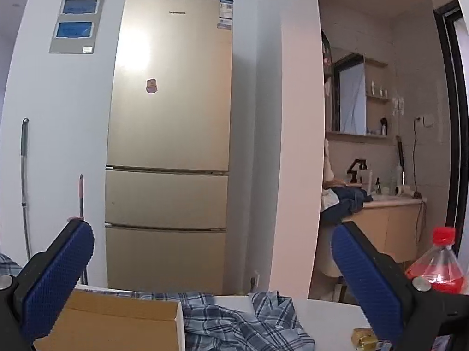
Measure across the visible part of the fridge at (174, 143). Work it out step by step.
Actual span ≈ 51.5 cm
Edge pixels: (108, 141), (229, 145)
Span in the image = √((229 - 108)² + (145 - 141)²) = 121 px
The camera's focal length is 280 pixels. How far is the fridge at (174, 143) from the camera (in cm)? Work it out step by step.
Distance = focal length × actual span / span in the image = 280 × 51.5 / 121 = 119.2 cm
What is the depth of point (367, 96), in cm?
187.2
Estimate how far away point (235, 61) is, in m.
1.799
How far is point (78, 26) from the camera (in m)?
1.665
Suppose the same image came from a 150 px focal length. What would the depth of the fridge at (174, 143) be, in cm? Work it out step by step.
Distance = focal length × actual span / span in the image = 150 × 51.5 / 121 = 63.8 cm
